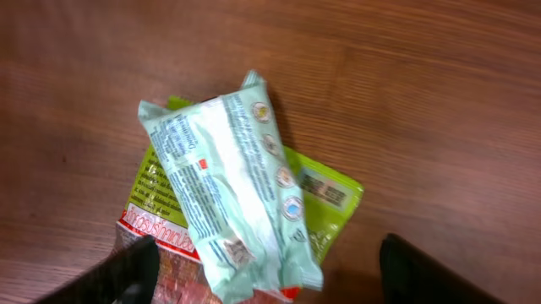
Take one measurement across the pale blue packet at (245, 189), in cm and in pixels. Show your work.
True size ≈ 6.5 cm
Edges: (183, 211), (292, 174)
Apparent size = √((292 − 183)² + (211 − 174)²) = 115 px
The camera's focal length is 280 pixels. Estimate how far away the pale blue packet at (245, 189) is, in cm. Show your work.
Distance = focal length × true size / apparent size = 280 × 6.5 / 115 = 15.8 cm
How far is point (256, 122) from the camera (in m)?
0.153
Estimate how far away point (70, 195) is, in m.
0.186
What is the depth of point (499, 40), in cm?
18.8
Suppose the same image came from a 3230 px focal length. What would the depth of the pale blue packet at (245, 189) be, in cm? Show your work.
Distance = focal length × true size / apparent size = 3230 × 6.5 / 115 = 182.6 cm
